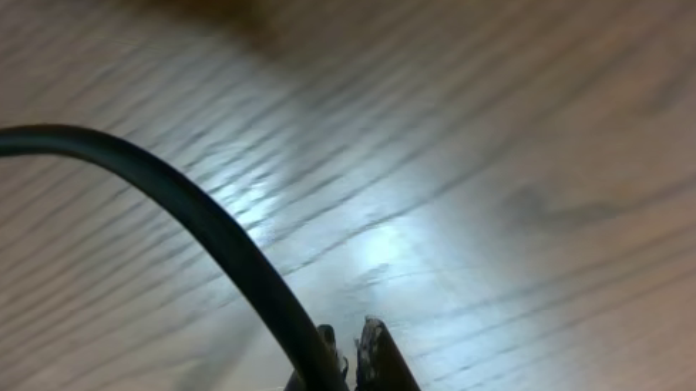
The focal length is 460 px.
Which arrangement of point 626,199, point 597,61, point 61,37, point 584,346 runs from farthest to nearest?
point 584,346 → point 626,199 → point 597,61 → point 61,37

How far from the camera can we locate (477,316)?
0.18 m

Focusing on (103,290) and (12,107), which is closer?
(12,107)

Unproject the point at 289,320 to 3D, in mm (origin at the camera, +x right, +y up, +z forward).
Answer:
(-9, -18, 67)

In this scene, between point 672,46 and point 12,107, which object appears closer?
point 12,107

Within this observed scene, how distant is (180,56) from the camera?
11.7cm

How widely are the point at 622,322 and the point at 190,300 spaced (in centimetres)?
18.2

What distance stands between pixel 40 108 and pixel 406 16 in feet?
0.32

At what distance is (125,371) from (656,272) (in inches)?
8.41

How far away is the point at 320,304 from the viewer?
0.17 m

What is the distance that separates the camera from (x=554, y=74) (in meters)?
0.14

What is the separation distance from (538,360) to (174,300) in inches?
6.23

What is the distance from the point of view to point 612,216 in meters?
0.17

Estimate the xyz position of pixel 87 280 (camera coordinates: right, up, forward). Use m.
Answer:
(-0.084, -0.027, 0.146)

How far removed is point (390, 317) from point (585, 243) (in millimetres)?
79

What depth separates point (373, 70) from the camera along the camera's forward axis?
128mm

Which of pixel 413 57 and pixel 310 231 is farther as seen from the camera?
pixel 310 231

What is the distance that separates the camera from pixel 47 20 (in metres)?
0.11

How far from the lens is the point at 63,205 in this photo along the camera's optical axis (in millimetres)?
131

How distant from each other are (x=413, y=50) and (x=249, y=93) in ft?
0.15

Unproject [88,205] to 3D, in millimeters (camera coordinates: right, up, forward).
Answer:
(-76, -3, 133)

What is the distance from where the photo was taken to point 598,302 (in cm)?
19.4

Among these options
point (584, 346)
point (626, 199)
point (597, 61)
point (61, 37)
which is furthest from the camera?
point (584, 346)
